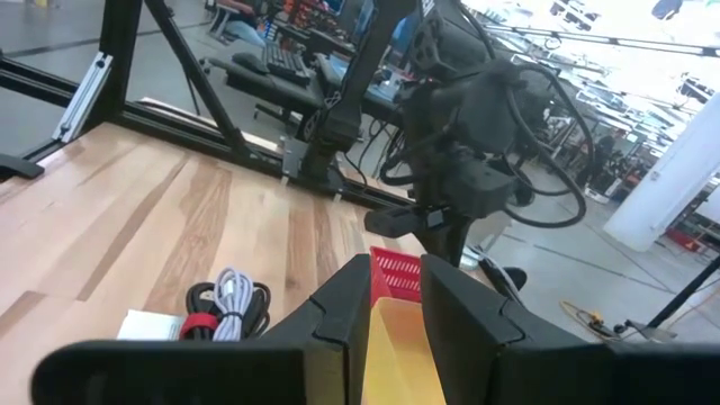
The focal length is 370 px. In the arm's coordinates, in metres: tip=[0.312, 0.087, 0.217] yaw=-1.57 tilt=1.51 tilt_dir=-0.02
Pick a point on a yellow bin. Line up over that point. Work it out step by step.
Yellow bin: pixel (386, 378)
Going straight down, the gripper lands: below the image
Offset right in the image ≈ 0.104 m
Offset up in the image ≈ 0.147 m
Image right, in the arm's axes = (cos(yaw), sin(yaw)) = (cos(-1.57), sin(-1.57)) = (0.001, -1.000)
Image up, in the arm's axes = (-sin(yaw), cos(yaw)) = (1.000, 0.001)
Move = offset right * image right + offset up * image up = 0.104 * (0.001, -1.000) + 0.147 * (1.000, 0.001) = (0.147, -0.104) m
Goal = tip + move = (0.312, 0.087) + (0.147, -0.104) = (0.459, -0.017) m
Distance to move = sqrt(0.147^2 + (-0.104)^2) = 0.180 m
Lined up already (within 0.02 m)? 0.180 >= 0.02, so no
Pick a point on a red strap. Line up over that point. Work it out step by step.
Red strap: pixel (198, 320)
Going straight down, the gripper lands: below the image
Offset right in the image ≈ -0.066 m
Offset up in the image ≈ 0.125 m
Image right, in the arm's axes = (cos(yaw), sin(yaw)) = (cos(-1.57), sin(-1.57)) = (0.001, -1.000)
Image up, in the arm's axes = (-sin(yaw), cos(yaw)) = (1.000, 0.001)
Move = offset right * image right + offset up * image up = -0.066 * (0.001, -1.000) + 0.125 * (1.000, 0.001) = (0.125, 0.066) m
Goal = tip + move = (0.312, 0.087) + (0.125, 0.066) = (0.437, 0.153) m
Distance to move = sqrt(0.125^2 + 0.066^2) = 0.141 m
Lined up already (within 0.02 m)? 0.141 >= 0.02, so no
